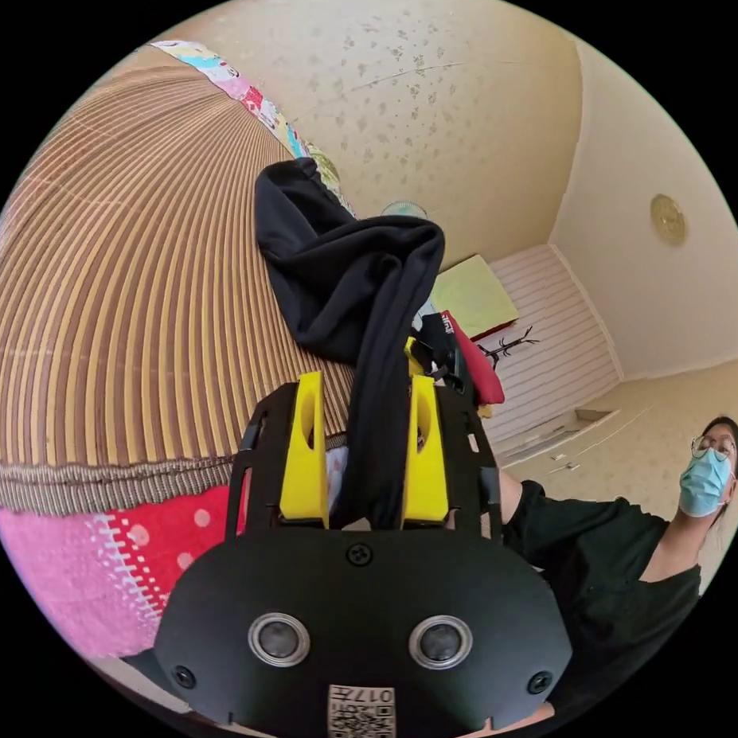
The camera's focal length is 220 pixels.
Of the two, the point at [230, 336] and the point at [563, 413], the one nearest the camera is the point at [230, 336].
Along the viewing axis, the point at [204, 273] lies beyond the point at [379, 572] by 0.136 m.
The depth of the point at [571, 400] is 2.452 m.
Measured from the camera, the point at [465, 486] is 0.066 m away.
Along the camera's viewing axis, the point at [255, 324] is 0.222 m out.
